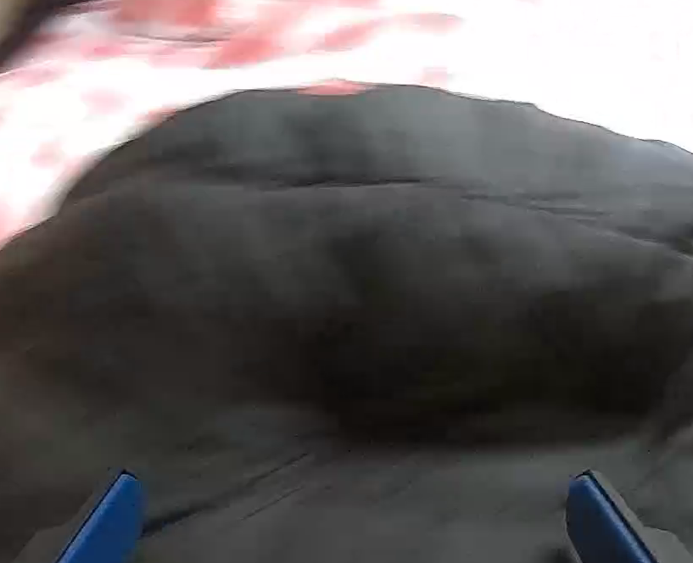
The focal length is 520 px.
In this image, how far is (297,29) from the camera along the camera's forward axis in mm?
650

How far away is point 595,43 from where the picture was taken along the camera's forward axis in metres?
0.484

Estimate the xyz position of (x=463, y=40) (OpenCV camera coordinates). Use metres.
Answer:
(0.135, -0.284, 0.552)

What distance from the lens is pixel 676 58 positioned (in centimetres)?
43.4

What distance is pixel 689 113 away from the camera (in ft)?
1.228

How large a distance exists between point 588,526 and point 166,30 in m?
0.844

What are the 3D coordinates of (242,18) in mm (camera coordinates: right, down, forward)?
(-160, -412, 726)

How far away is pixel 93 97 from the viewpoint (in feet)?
2.010

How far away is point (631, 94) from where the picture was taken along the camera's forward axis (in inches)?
16.16

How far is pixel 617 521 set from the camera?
81 mm

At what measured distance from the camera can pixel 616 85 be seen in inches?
16.82

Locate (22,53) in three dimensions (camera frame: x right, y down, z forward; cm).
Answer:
(-52.2, -38.4, 67.2)

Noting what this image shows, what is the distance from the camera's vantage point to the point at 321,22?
0.656 m
